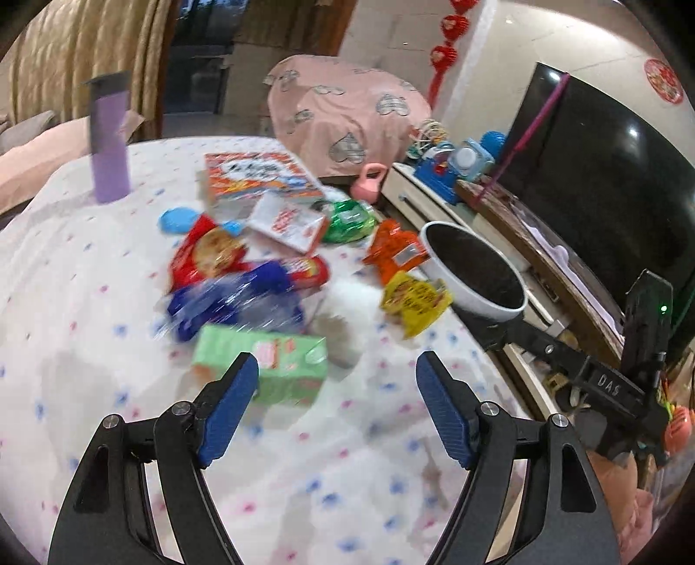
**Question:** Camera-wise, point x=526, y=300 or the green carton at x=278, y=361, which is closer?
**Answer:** The green carton at x=278, y=361 is closer.

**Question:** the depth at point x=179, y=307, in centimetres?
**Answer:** Depth: 18.0 cm.

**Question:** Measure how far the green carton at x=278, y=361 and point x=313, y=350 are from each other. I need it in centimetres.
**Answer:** Just about 2.4 cm.

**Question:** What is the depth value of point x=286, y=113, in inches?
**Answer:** Somewhere near 56.3 in.

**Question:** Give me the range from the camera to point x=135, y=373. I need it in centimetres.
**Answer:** The camera is 15.8 cm from point x=135, y=373.

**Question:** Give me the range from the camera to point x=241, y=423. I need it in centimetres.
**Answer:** 16.3 cm from the camera.

